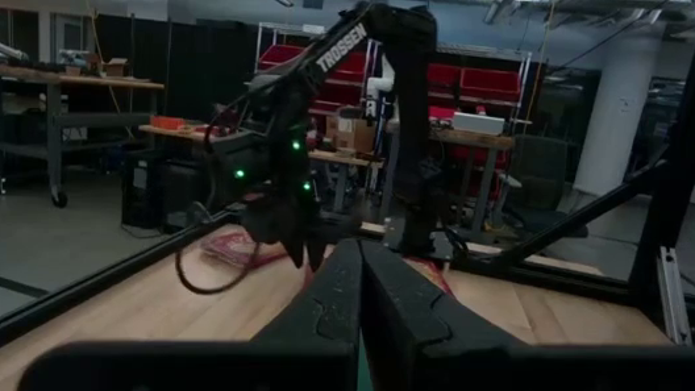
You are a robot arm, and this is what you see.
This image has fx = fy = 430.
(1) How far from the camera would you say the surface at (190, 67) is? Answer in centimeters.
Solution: Around 448.3 centimeters.
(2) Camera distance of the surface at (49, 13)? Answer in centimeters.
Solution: About 467.9 centimeters.
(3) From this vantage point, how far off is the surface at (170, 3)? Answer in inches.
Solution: Around 197.7 inches.
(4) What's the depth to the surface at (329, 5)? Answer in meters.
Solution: The depth is 5.007 meters.
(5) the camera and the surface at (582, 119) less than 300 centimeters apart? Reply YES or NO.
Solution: NO
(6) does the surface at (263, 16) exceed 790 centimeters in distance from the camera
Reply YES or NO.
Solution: NO
